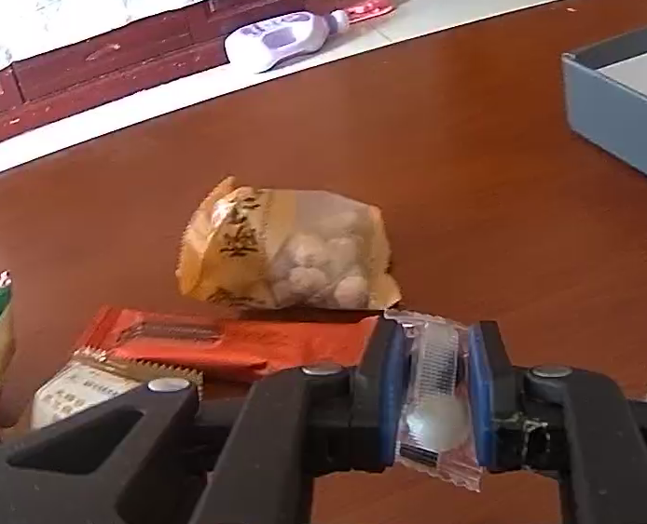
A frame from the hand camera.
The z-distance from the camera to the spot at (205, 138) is 431 millimeters.
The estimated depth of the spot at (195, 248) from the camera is 266 millimeters.
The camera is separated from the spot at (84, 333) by 283 millimeters.
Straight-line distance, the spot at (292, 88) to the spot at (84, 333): 245 millimeters.
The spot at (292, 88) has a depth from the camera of 462 millimeters.
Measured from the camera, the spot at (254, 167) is 387 millimeters away.
